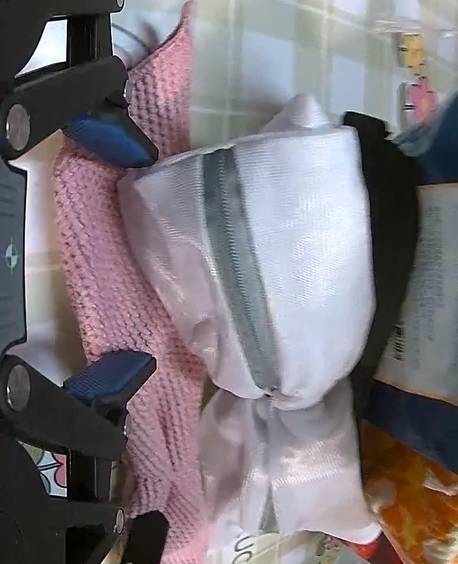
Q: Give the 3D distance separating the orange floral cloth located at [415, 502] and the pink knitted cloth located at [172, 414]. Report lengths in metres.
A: 0.119 m
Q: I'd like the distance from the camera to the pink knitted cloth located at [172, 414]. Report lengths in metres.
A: 0.184 m
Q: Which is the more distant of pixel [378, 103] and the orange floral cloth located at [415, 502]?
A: pixel [378, 103]
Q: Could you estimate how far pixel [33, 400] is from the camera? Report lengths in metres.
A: 0.066 m
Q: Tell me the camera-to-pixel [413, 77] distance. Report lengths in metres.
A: 0.267 m
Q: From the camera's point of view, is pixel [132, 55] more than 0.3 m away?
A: no
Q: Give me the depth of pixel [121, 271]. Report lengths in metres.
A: 0.156 m
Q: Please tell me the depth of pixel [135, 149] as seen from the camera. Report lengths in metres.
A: 0.117 m
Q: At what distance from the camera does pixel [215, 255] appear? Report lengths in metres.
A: 0.138 m
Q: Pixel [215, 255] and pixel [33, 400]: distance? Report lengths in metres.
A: 0.083 m
